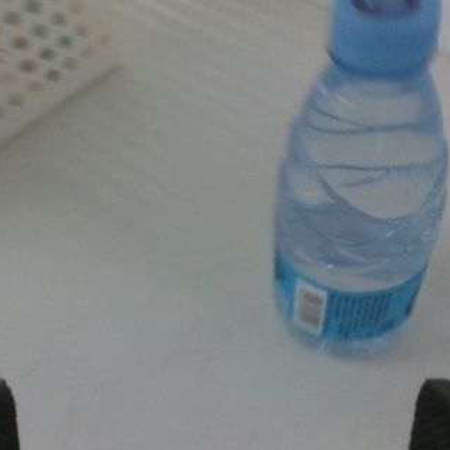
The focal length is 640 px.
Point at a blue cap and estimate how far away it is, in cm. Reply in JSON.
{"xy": [385, 29], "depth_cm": 18.6}
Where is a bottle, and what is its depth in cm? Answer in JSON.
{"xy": [340, 176], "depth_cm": 22.6}
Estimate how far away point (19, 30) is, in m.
0.39
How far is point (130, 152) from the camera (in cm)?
40.6
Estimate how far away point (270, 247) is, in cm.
34.7
